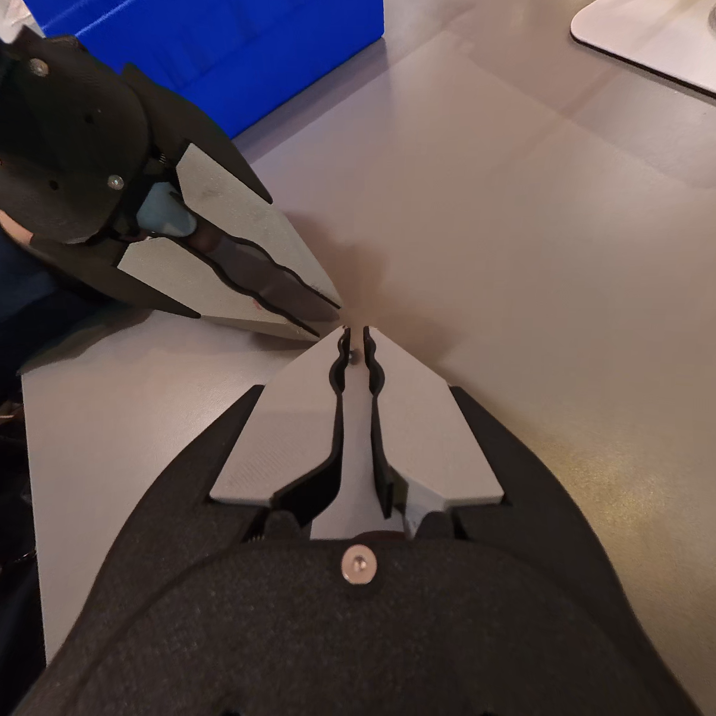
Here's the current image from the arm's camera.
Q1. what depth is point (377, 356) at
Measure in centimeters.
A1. The camera sees point (377, 356) at a depth of 11.1 centimeters.

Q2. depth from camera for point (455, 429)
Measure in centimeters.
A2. Along the camera's viewing axis, point (455, 429) is 8.0 centimeters out.

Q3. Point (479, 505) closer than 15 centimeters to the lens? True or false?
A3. True

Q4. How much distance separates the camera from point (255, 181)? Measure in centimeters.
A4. Looking through the camera, point (255, 181) is about 14.4 centimeters away.

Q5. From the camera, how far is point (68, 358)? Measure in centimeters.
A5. Along the camera's viewing axis, point (68, 358) is 23.6 centimeters out.

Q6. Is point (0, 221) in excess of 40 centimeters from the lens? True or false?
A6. False

